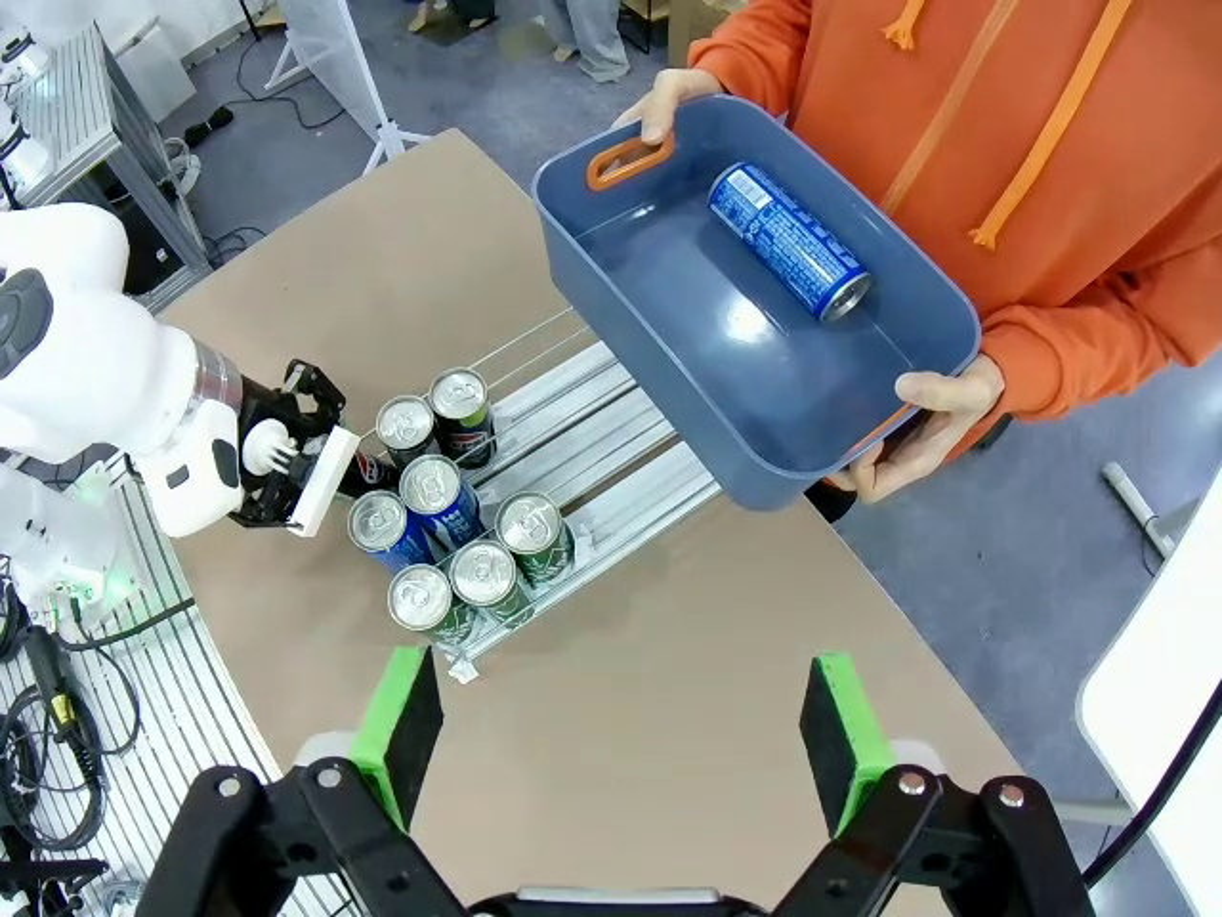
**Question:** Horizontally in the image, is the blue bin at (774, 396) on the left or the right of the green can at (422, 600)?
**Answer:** right

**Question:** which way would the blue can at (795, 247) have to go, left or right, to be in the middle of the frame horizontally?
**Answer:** left

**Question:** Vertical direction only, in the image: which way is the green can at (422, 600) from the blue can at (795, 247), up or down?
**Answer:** down

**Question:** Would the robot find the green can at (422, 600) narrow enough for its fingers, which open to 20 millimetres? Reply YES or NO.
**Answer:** NO

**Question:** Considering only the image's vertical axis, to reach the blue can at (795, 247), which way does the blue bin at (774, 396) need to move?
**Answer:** up

